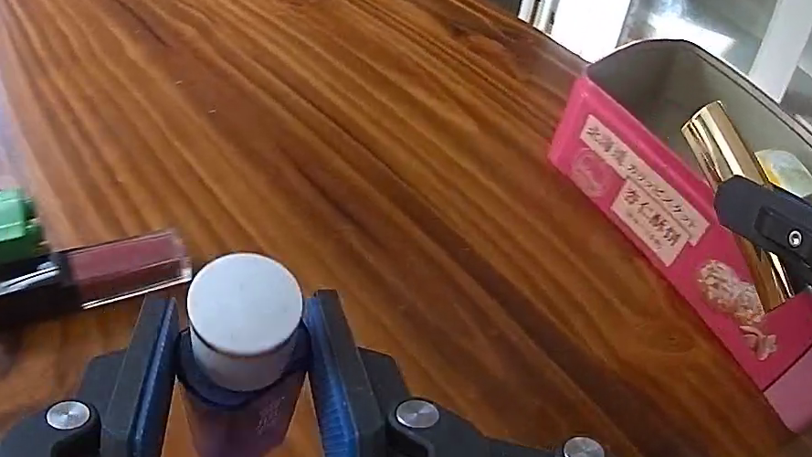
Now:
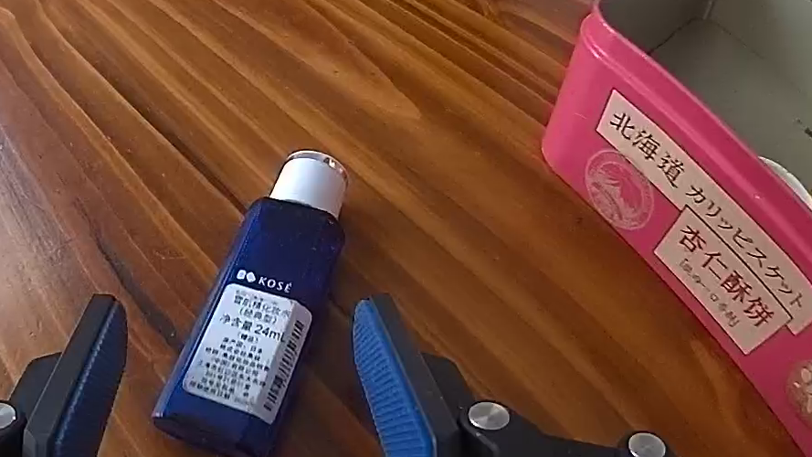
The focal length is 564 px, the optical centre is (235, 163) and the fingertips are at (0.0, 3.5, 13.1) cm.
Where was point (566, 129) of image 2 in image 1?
[562, 141]
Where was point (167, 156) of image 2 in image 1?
[337, 134]
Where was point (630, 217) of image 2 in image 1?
[597, 188]
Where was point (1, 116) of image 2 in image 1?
[210, 94]
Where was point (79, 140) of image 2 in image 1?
[276, 116]
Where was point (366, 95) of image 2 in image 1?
[446, 113]
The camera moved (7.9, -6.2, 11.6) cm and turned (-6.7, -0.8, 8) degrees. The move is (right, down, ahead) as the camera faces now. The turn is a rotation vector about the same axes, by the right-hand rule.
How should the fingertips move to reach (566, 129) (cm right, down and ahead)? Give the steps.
Match in image 1: (562, 141)
Lens distortion: too large to triangulate
Depth by eye ≈ 15.9 cm
Right of the camera ≈ 10.7 cm
Down from the camera ≈ -1.1 cm
Offset = (right, down, depth) - fingertips = (10.7, -1.1, 15.9) - (0.0, 3.5, 13.1) = (10.7, -4.6, 2.8) cm
Is that point where the fingertips would close? no
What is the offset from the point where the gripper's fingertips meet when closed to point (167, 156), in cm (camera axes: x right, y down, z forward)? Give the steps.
Match in image 1: (337, 134)
Lens distortion: small
With the camera's turn undone = (337, 134) rotated by (6.7, 0.8, -8) degrees = (337, 52)
Parallax in x = 337 - 167 = 170 px
Pixels from centre = 337 - 235 = 102 px
Depth = (focal length · move right - pixels from centre · move ahead) / parallax = (564 · 7.9 - 102 · 11.6) / 170 = (4455.6 - 1183.2) / 170 = 3272.4 / 170 = 19.2 cm
Right of the camera = (x - centre x) · depth / focal length = (167 - 235) · 19.2 / 564 = -2.3 cm
Down from the camera = (y - centre y) · depth / focal length = (156 - 163) · 19.2 / 564 = -0.2 cm
Offset = (right, down, depth) - fingertips = (-2.3, -0.2, 19.2) - (0.0, 3.5, 13.1) = (-2.3, -3.7, 6.1) cm
Is that point where the fingertips would close? no
